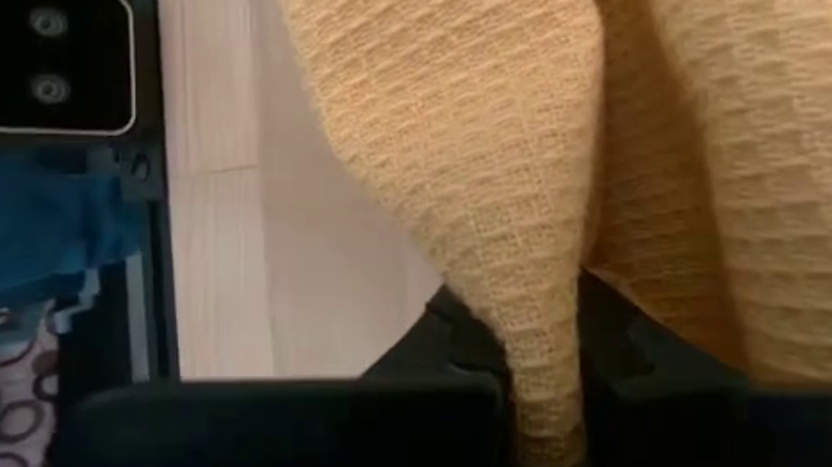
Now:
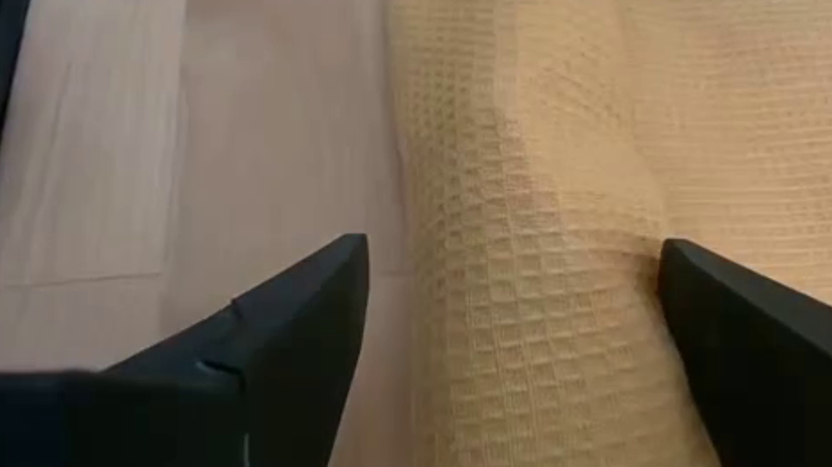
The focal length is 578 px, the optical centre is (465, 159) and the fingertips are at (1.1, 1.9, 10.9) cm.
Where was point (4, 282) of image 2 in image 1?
[181, 173]
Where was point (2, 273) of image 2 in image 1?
[179, 165]
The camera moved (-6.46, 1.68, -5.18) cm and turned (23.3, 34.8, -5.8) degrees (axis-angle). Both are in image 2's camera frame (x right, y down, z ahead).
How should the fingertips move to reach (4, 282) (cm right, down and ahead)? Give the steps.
In image 1: (181, 173)
Lens distortion: small
Without the rotation = (181, 173) rotated by (-23.3, -34.8, 5.8) degrees = (-727, 477)
Parallax in x = -727 - 4 = -731 px
Pixels from centre = -727 - 465 = -1192 px
Depth = (focal length * move right - pixels from centre * move ahead) / parallax = (578 * (-6.46) - (-1192) * (-5.18)) / (-731) = (-3733.88 - 6174.56) / (-731) = -9908.44 / (-731) = 13.6 cm
Right of the camera = (x - centre x) * depth / focal length = (4 - 465) * 13.6 / 578 = -10.8 cm
Down from the camera = (y - centre y) * depth / focal length = (282 - 159) * 13.6 / 578 = 2.9 cm
From the fingertips = (right, down, depth) - fingertips = (-10.8, 2.9, 13.6) - (1.1, 1.9, 10.9) = (-11.9, 1.0, 2.7) cm
Between the fingers? no
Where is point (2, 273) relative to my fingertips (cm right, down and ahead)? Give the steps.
In image 1: (179, 165)
Lens distortion: small
Without the rotation = (179, 165) rotated by (-23.3, -34.8, 5.8) degrees = (-722, 459)
Parallax in x = -722 - 2 = -724 px
Pixels from centre = -722 - 465 = -1187 px
Depth = (focal length * move right - pixels from centre * move ahead) / parallax = (578 * (-6.46) - (-1187) * (-5.18)) / (-724) = (-3733.88 - 6148.66) / (-724) = -9882.54 / (-724) = 13.6 cm
Right of the camera: about -11.1 cm
Down from the camera: about 2.7 cm
From the fingertips = (right, down, depth) - fingertips = (-11.1, 2.7, 13.6) - (1.1, 1.9, 10.9) = (-12.2, 0.8, 2.7) cm
Between the fingers? no
